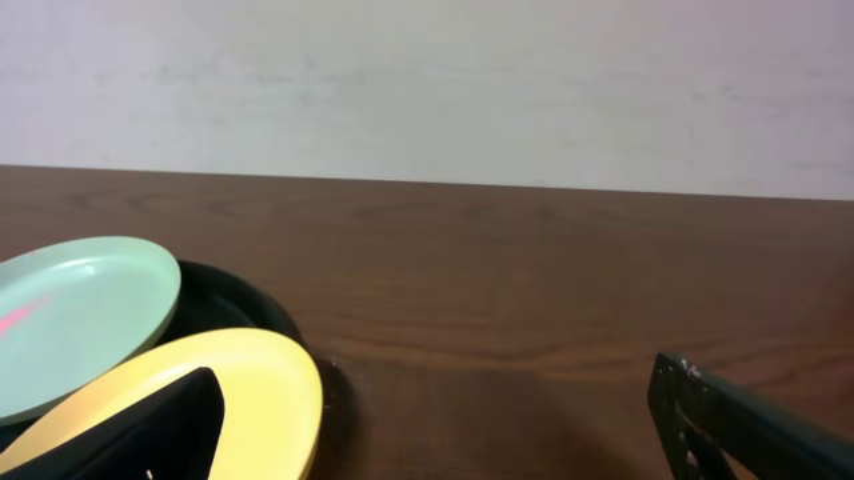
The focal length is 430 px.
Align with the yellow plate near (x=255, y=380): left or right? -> That's left.
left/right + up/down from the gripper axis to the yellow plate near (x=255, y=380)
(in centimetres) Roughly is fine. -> Move the gripper 11cm left and 13cm down.
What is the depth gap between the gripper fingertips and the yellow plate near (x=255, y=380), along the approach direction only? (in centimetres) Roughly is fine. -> Approx. 14cm.
